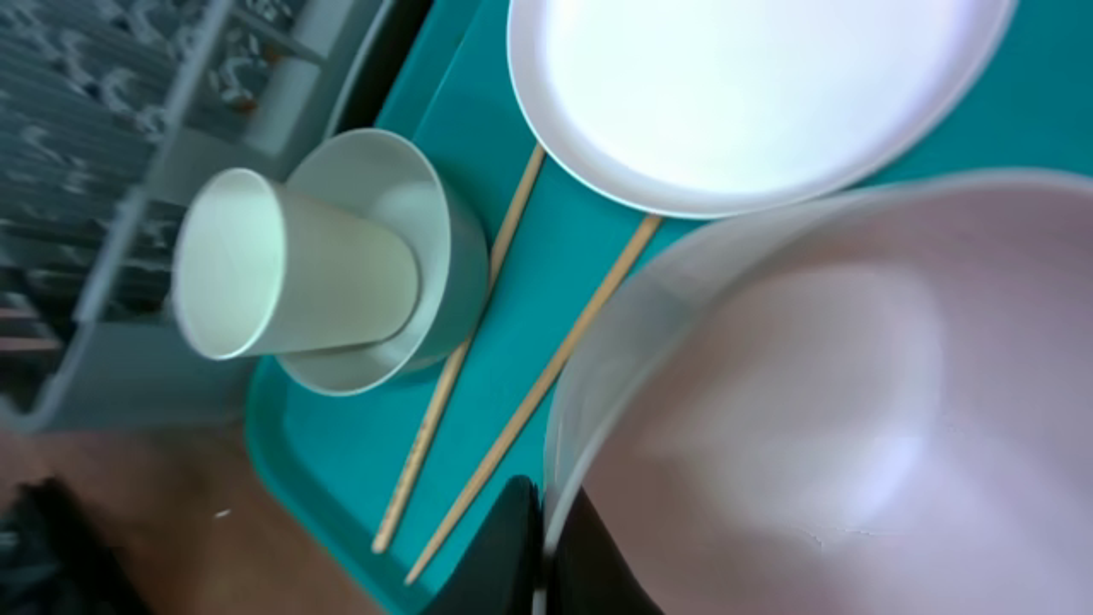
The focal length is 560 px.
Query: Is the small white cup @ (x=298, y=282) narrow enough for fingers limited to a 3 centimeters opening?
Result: No
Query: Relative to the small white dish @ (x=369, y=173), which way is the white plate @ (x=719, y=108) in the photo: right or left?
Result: Right
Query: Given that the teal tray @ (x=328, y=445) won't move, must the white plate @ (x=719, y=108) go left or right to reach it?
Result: Left
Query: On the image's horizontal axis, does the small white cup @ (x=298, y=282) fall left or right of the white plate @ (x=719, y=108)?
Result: Left
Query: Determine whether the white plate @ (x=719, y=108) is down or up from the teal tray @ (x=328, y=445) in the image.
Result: Up
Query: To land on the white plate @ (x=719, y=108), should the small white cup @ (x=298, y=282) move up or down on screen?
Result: Up
